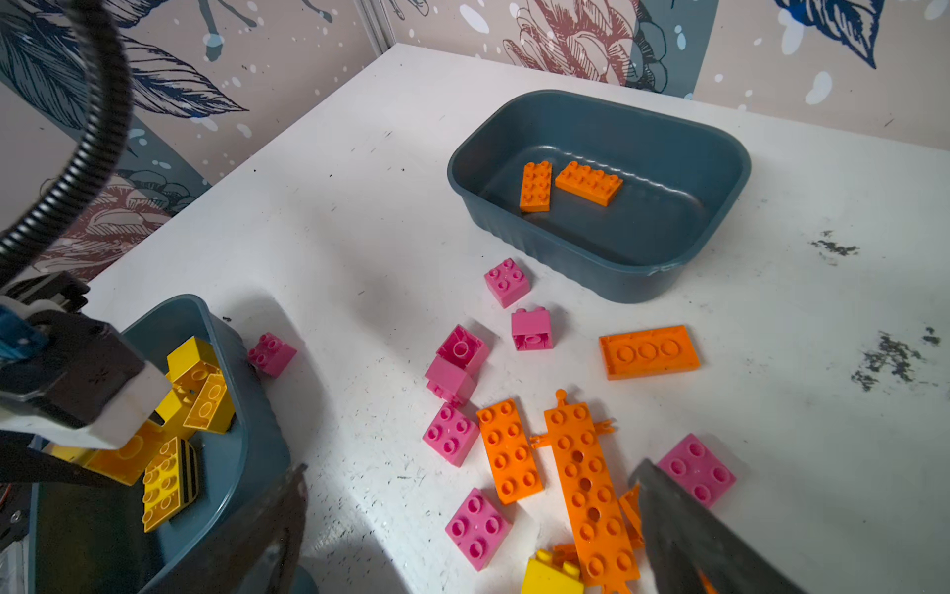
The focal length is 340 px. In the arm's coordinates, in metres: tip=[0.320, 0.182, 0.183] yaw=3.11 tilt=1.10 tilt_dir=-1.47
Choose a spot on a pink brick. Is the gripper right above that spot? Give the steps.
Pink brick: pixel (453, 434)
Where the gripper would land: (528, 517)
Error right in the picture ≈ -0.050 m
Error up in the picture ≈ 0.049 m
Picture right, in the arm's axes = (cos(yaw), sin(yaw)) = (cos(3.11), sin(3.11)) = (-1.000, 0.032)
Picture up, in the arm's axes = (-sin(yaw), cos(yaw)) = (-0.032, -1.000)
Move = error right * picture right + error up * picture up = -0.050 * (-1.000, 0.032) + 0.049 * (-0.032, -1.000) = (0.048, -0.051) m
Target = tip + move = (0.320, 0.182) + (0.048, -0.051) = (0.368, 0.131) m
Distance to move = sqrt(0.048^2 + (-0.051)^2) = 0.070 m
Lined up (within 0.02 m)? 0.070 >= 0.02, so no
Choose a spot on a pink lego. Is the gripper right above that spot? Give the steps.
Pink lego: pixel (480, 526)
Where the gripper would land: (528, 517)
Error right in the picture ≈ -0.031 m
Error up in the picture ≈ -0.005 m
Picture right, in the arm's axes = (cos(yaw), sin(yaw)) = (cos(3.11), sin(3.11)) = (-1.000, 0.032)
Picture up, in the arm's axes = (-sin(yaw), cos(yaw)) = (-0.032, -1.000)
Move = error right * picture right + error up * picture up = -0.031 * (-1.000, 0.032) + (-0.005) * (-0.032, -1.000) = (0.031, 0.004) m
Target = tip + move = (0.320, 0.182) + (0.031, 0.004) = (0.351, 0.186) m
Distance to move = sqrt(0.031^2 + 0.004^2) = 0.031 m
Lined up (within 0.02 m)? 0.031 >= 0.02, so no
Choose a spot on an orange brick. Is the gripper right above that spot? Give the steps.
Orange brick: pixel (651, 351)
Where the gripper would land: (528, 517)
Error right in the picture ≈ 0.105 m
Error up in the picture ≈ 0.098 m
Picture right, in the arm's axes = (cos(yaw), sin(yaw)) = (cos(3.11), sin(3.11)) = (-1.000, 0.032)
Picture up, in the arm's axes = (-sin(yaw), cos(yaw)) = (-0.032, -1.000)
Move = error right * picture right + error up * picture up = 0.105 * (-1.000, 0.032) + 0.098 * (-0.032, -1.000) = (-0.108, -0.095) m
Target = tip + move = (0.320, 0.182) + (-0.108, -0.095) = (0.212, 0.087) m
Distance to move = sqrt((-0.108)^2 + (-0.095)^2) = 0.144 m
Lined up (within 0.02 m)? 0.144 >= 0.02, so no
